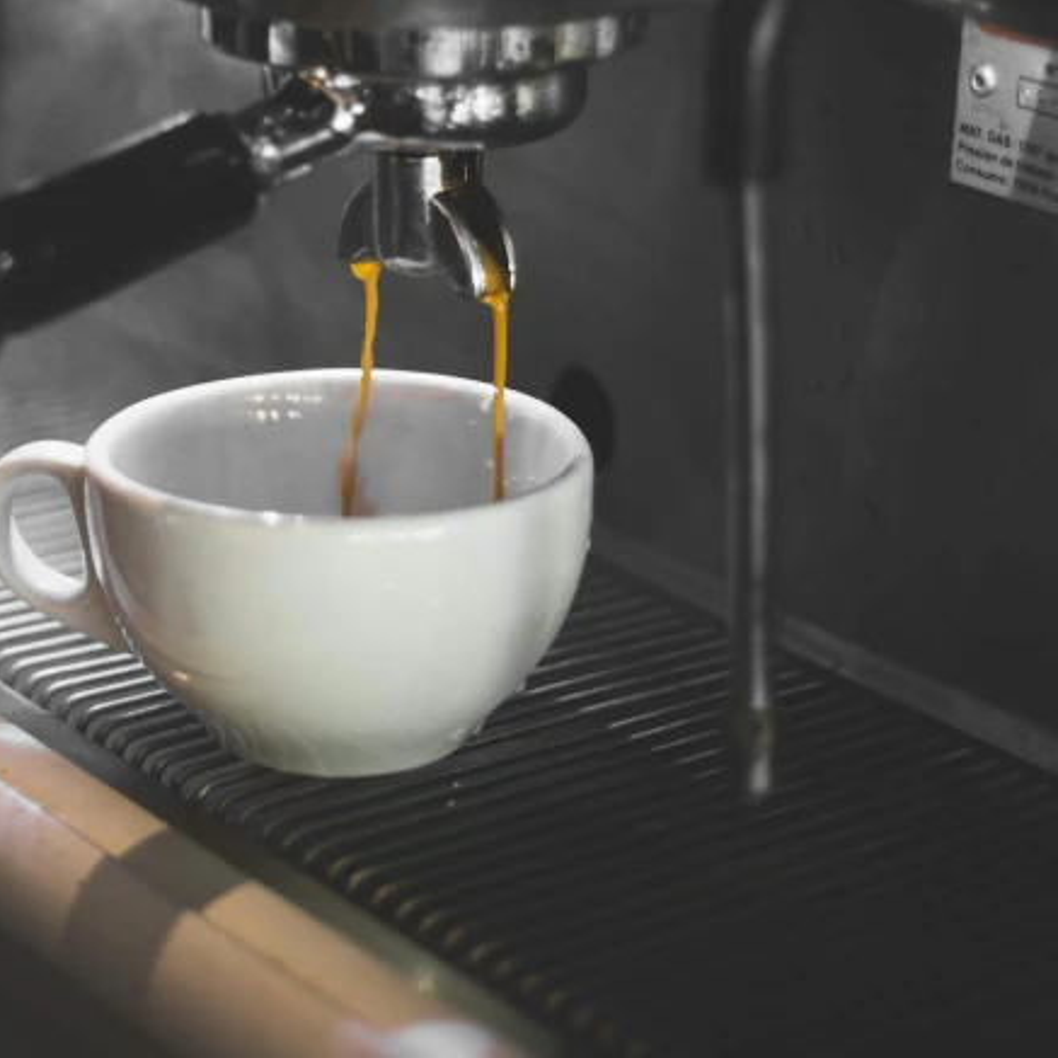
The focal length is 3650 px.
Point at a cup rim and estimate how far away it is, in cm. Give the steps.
Pixel: (279, 519)
Endpoints: (85, 456), (589, 446)
Apparent size = sqrt((589 - 85)^2 + (456 - 446)^2) = 504 px
True size ≈ 8.9 cm
Depth = focal length * true size / apparent size = 3650 * 8.9 / 504 = 64.5 cm
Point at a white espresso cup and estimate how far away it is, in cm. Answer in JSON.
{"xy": [311, 570], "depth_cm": 61.9}
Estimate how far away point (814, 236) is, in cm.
71.2
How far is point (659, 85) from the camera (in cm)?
74.2
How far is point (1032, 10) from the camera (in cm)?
54.3
